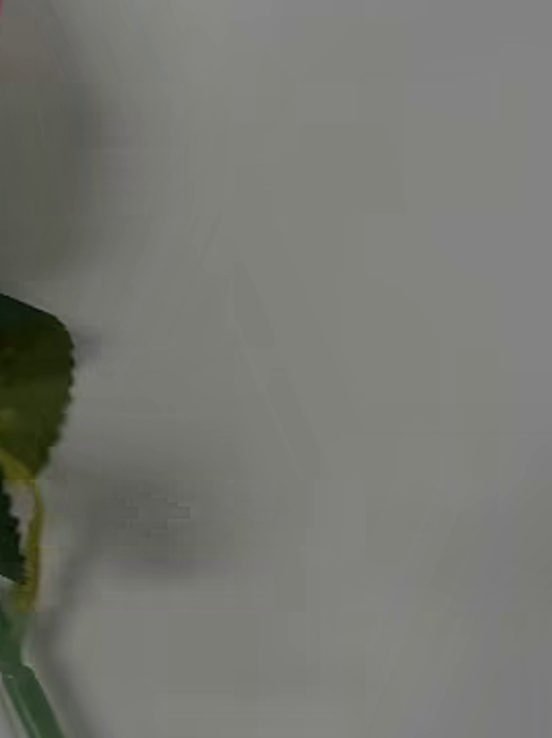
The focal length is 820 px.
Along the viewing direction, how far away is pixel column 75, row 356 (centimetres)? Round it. 13
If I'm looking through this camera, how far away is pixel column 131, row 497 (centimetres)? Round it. 13
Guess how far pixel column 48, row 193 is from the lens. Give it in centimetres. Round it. 13
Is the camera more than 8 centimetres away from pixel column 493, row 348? Yes.
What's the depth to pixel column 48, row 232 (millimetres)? 128
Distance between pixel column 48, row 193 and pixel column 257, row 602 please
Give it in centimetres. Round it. 7
